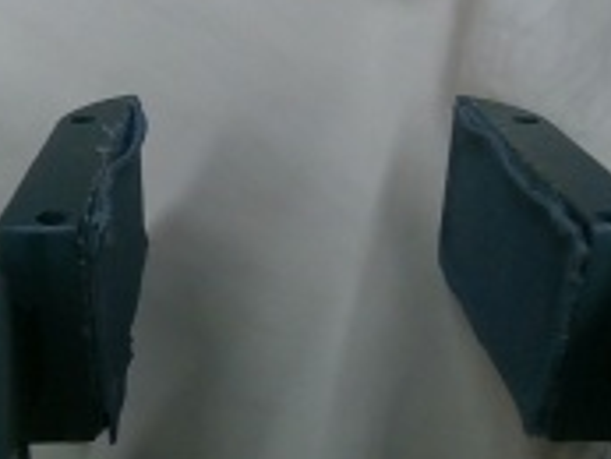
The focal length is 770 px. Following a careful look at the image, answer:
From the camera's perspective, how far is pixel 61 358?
80mm

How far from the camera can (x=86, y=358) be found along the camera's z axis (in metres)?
0.080

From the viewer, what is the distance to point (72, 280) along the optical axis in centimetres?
7.7

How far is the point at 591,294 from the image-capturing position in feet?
0.265

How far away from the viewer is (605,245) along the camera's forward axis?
78 mm

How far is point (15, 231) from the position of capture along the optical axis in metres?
0.075

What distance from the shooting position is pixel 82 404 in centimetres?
8.2

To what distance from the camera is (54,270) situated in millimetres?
77
